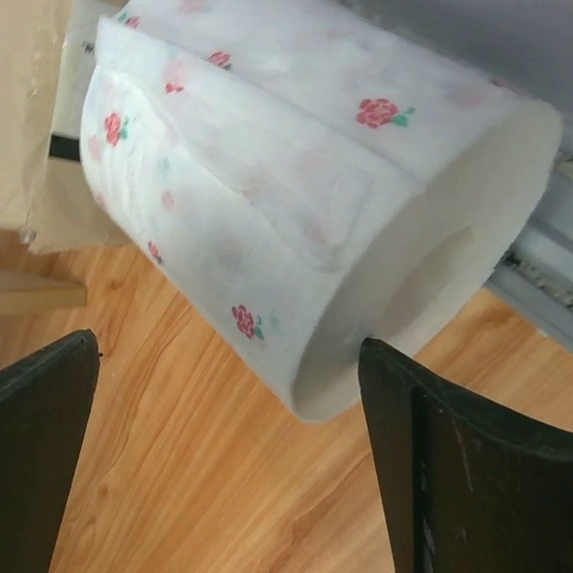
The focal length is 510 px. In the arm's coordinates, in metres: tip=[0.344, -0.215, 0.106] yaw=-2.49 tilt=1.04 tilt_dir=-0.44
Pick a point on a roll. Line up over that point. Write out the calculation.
Roll: pixel (316, 166)
Spot straight below the gripper: (367, 323)
Offset right in the picture ≈ 0.040 m, after correcting for the viewing angle (in raw pixels, the point is left of the landing spot)
Offset up in the picture ≈ 0.044 m
Picture right, in the arm's axes = (cos(yaw), sin(yaw)) = (cos(-2.49), sin(-2.49)) = (-0.795, -0.606)
Picture up, in the arm's axes = (-sin(yaw), cos(yaw)) = (0.606, -0.795)
Move = offset right × picture right + offset up × picture up = 0.040 × (-0.795, -0.606) + 0.044 × (0.606, -0.795) = (-0.005, -0.059) m
New position = tip + move = (0.344, -0.215) + (-0.005, -0.059) = (0.339, -0.274) m
Length of the move = √((-0.005)² + (-0.059)²) = 0.059 m
Already lined up (within 0.02 m)? 0.059 ≥ 0.02, so no
